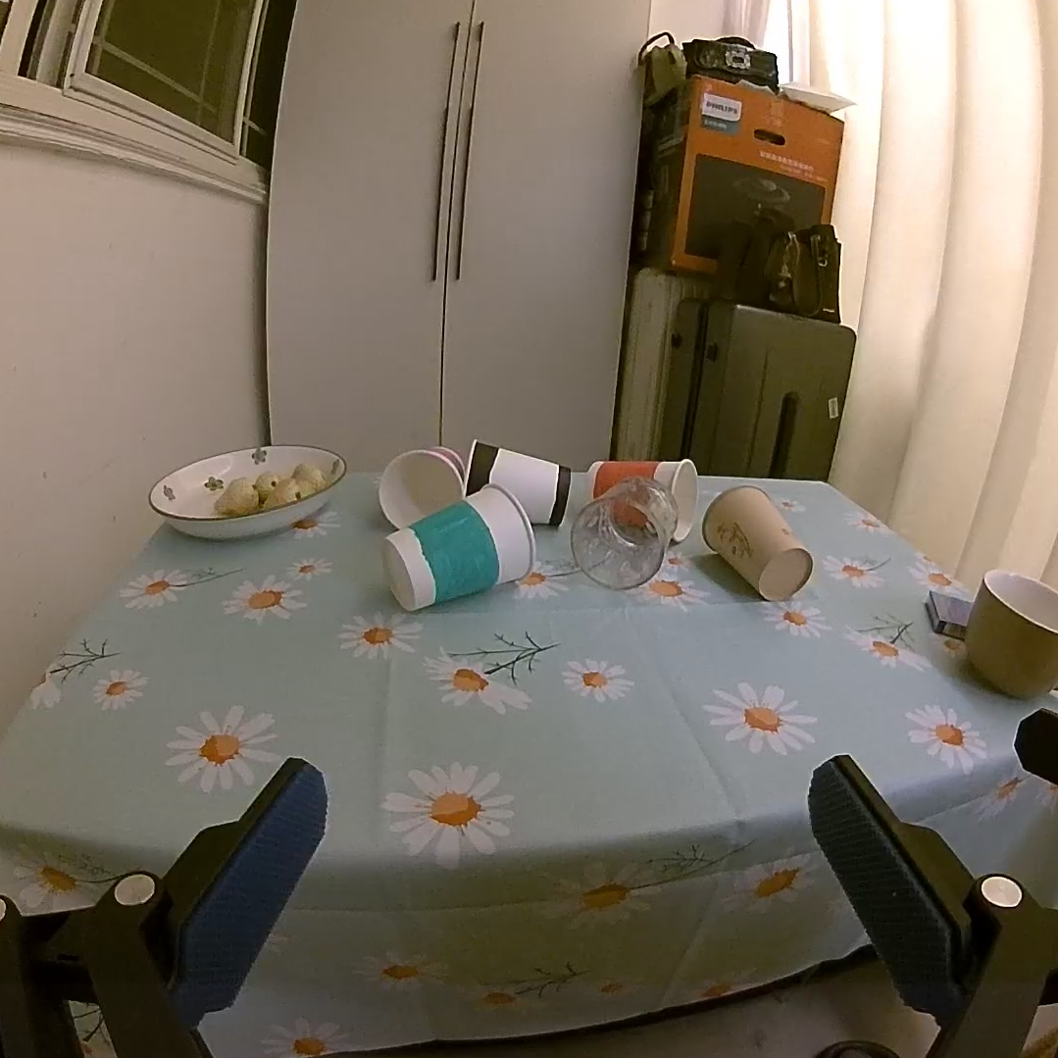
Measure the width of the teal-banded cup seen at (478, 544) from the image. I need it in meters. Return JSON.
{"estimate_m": 0.061}

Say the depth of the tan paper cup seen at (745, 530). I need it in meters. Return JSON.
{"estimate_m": 0.467}

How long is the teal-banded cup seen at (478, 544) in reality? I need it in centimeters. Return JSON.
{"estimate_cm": 10.6}

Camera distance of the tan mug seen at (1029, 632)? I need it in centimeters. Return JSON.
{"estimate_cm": 33.1}

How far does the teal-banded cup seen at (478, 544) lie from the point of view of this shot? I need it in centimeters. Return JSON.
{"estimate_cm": 40.0}

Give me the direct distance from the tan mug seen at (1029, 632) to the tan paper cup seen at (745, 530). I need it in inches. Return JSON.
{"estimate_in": 9.3}

